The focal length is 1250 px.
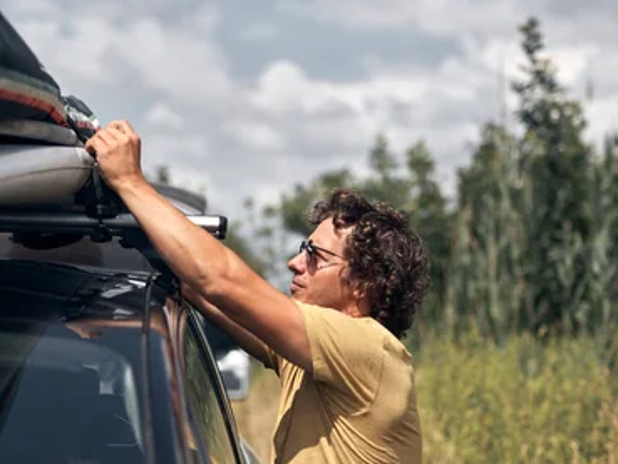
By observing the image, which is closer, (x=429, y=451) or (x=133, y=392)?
(x=133, y=392)

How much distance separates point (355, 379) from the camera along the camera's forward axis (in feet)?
9.90

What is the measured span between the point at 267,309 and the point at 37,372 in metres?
0.73

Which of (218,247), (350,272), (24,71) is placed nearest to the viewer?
(24,71)

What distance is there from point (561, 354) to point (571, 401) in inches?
92.0

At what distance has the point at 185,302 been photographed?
324 cm

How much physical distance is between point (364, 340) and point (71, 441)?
1003mm

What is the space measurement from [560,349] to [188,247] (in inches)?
309

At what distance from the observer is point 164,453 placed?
2079 millimetres

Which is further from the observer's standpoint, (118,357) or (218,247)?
(218,247)

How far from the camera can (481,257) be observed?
12.0m

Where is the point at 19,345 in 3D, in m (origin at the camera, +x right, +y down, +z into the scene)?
(-0.55, 0.22, 2.37)

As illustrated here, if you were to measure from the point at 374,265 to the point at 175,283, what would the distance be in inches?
24.4

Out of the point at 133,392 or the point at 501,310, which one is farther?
the point at 501,310

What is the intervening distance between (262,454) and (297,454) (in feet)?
21.5

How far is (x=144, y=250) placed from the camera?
10.1 ft

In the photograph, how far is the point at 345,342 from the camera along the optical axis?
299 centimetres

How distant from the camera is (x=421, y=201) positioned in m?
16.7

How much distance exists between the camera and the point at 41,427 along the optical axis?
222 cm

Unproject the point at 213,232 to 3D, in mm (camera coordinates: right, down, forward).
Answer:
(-244, 0, 3179)

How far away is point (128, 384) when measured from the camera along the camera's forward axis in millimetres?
2304

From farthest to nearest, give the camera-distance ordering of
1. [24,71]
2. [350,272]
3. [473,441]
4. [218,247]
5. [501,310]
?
[501,310], [473,441], [350,272], [218,247], [24,71]

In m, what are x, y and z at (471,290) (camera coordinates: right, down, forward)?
(1.56, 0.56, 11.91)
